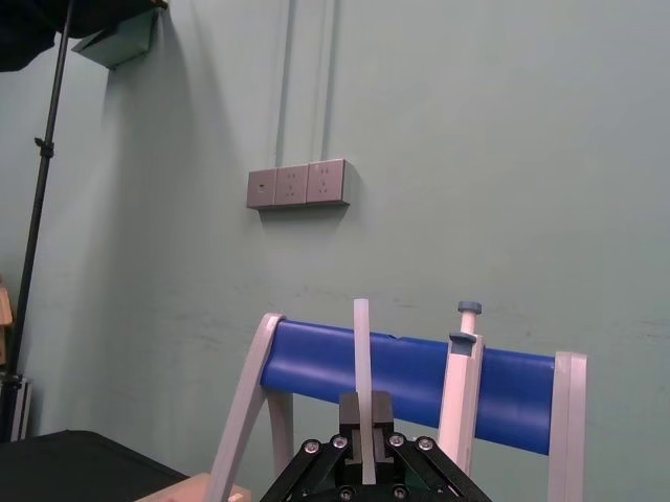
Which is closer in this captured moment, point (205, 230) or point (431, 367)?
point (431, 367)

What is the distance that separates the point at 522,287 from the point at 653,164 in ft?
0.843

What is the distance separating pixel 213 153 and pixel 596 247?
94.2 cm

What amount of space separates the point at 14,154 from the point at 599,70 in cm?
233.3

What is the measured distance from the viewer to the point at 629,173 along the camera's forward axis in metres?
0.616

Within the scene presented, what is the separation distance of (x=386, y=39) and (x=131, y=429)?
1.239m

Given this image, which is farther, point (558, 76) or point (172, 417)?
point (172, 417)

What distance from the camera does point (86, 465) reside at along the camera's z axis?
63.8 cm

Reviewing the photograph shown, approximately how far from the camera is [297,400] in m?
0.877

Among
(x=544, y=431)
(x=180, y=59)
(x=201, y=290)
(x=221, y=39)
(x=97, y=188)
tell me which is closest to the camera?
(x=544, y=431)

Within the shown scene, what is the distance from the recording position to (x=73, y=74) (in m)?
1.672

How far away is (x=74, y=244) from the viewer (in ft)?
4.913

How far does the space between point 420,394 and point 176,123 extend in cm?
119.1

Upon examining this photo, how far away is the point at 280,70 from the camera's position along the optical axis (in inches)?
40.83

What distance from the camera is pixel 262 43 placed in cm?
108.6

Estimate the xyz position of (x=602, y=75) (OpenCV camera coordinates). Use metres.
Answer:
(0.421, -0.291, 0.653)

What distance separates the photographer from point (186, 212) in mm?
1170

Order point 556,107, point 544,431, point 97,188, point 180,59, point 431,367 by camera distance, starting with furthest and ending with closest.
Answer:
point 97,188 > point 180,59 > point 556,107 > point 431,367 > point 544,431

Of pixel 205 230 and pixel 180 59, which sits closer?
pixel 205 230

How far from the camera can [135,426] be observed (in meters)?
1.182

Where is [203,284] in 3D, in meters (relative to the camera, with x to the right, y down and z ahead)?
(-0.360, 0.073, 1.096)

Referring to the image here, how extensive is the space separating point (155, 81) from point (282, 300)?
91.4 cm

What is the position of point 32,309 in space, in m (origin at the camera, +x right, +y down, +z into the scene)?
(-1.214, 0.204, 1.619)
